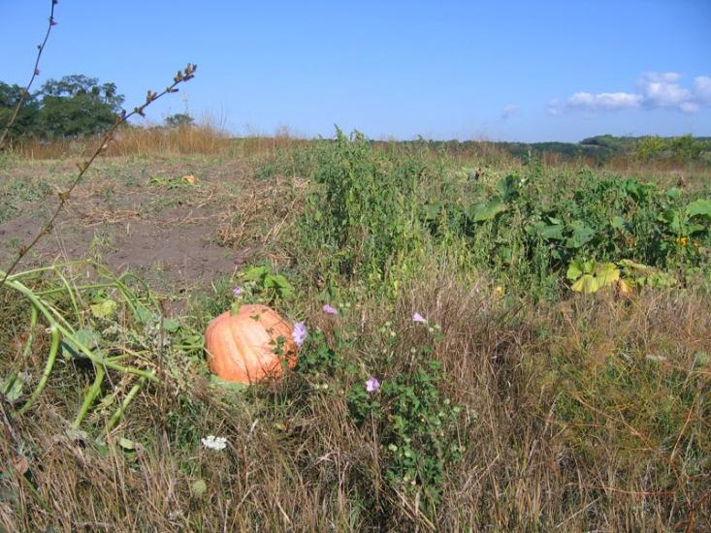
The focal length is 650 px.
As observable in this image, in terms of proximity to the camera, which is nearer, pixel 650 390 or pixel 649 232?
pixel 650 390

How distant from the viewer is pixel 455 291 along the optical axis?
3123 millimetres

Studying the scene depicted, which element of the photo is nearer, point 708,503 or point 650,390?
point 708,503

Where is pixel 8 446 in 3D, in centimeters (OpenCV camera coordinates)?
(-121, 63, 226)

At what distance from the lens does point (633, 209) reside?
4.51 m

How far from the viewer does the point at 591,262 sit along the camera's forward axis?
3826 millimetres

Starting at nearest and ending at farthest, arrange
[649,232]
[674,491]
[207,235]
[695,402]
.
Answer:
[674,491]
[695,402]
[649,232]
[207,235]

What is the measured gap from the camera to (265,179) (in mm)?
6473

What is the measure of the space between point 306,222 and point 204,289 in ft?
3.66

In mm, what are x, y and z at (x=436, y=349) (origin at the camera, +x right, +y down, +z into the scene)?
(327, 337, 2635)

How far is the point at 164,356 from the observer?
2688 millimetres

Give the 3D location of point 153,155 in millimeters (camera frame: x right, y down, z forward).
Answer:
(-3239, -1783, 10414)

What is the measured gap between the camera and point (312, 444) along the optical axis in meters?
2.43

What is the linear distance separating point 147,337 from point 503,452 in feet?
4.91

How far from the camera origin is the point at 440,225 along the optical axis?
175 inches

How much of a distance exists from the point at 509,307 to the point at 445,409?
1.00m

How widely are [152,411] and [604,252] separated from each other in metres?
2.91

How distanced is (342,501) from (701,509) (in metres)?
1.13

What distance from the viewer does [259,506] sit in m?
2.04

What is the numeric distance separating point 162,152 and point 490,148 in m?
5.71

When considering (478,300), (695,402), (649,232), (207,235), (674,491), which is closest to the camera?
(674,491)

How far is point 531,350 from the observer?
112 inches
